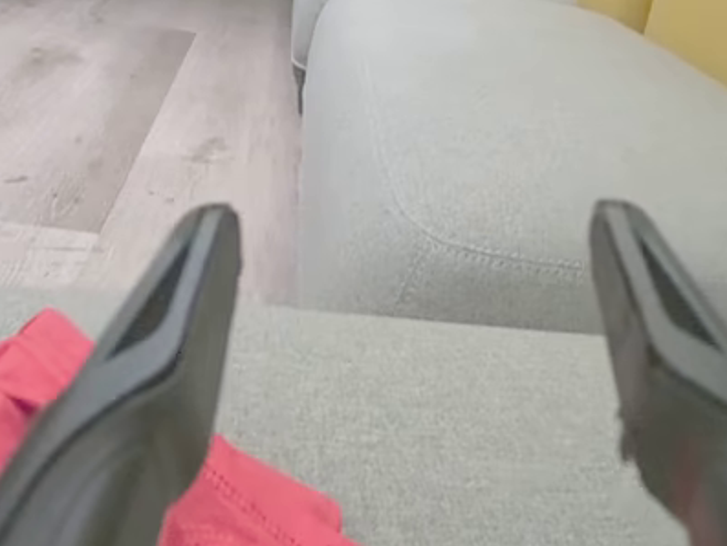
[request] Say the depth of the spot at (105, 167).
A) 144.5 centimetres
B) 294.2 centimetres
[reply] A
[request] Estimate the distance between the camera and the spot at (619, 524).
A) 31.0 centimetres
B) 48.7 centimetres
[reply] A
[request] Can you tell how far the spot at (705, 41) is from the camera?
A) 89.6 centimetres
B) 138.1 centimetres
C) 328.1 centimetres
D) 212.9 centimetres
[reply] B
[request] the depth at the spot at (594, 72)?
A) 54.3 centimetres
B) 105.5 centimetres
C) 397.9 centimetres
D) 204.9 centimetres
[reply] B
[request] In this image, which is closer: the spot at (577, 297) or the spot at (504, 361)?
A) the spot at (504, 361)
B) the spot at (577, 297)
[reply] A
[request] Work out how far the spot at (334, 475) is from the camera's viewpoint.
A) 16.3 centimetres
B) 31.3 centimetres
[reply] B
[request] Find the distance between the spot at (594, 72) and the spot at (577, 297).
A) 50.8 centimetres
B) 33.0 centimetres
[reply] A
